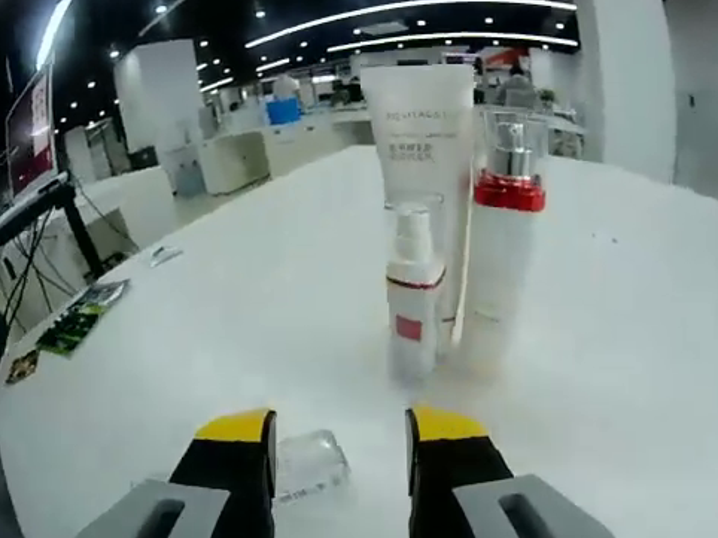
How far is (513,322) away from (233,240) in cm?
39.3

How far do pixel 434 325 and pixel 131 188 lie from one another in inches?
78.30

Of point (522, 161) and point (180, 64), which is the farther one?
point (180, 64)

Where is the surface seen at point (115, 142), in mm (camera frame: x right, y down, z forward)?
(-4222, -2266, 3975)

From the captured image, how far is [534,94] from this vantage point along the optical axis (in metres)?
2.951

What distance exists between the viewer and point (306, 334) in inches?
9.86

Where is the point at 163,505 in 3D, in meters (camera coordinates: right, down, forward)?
(-0.041, 0.051, 0.043)

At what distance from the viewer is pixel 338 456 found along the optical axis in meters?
0.141

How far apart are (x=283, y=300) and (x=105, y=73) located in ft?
19.045

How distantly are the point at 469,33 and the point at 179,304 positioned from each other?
241.28 inches

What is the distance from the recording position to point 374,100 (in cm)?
15.0

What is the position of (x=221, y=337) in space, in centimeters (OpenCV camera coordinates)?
(-12.0, 6.0, 25.4)

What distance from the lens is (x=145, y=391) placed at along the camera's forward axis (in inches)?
7.82

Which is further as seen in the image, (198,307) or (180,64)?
(180,64)

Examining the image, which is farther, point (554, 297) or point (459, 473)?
point (554, 297)

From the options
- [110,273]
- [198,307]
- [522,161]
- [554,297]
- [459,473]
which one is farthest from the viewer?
[110,273]

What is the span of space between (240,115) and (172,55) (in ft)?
6.618

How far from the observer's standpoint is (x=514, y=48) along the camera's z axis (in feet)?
13.411

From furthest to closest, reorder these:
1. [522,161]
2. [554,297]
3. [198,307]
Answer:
[198,307], [554,297], [522,161]

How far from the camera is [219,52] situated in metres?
4.162

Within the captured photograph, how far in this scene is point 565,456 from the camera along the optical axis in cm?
13.0

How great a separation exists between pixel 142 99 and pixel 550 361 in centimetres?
496.1

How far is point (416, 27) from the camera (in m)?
4.321
